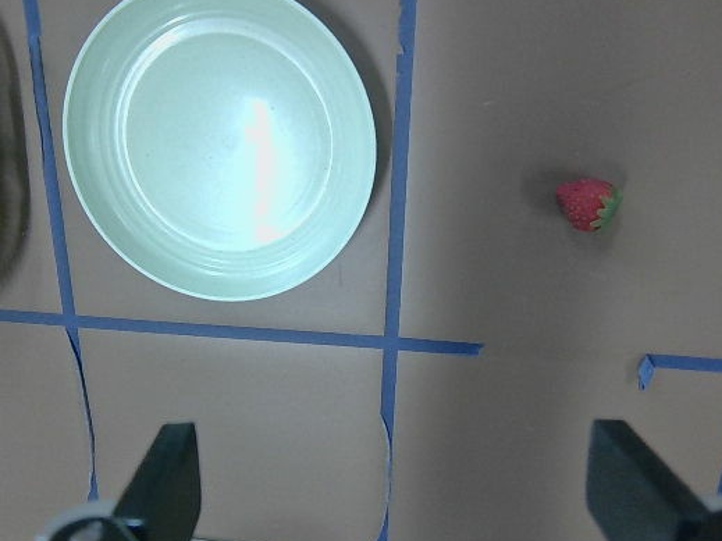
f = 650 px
[request] what depth is the spot at pixel (103, 417) at
A: 206 centimeters B: 50 centimeters C: 101 centimeters
[reply] B
[request] Please report the distance between the lens and the spot at pixel (712, 213).
A: 40 centimeters B: 68 centimeters C: 23 centimeters D: 117 centimeters
[reply] A
[request] what depth is the spot at pixel (323, 473) at
A: 73 centimeters B: 109 centimeters C: 49 centimeters
[reply] C
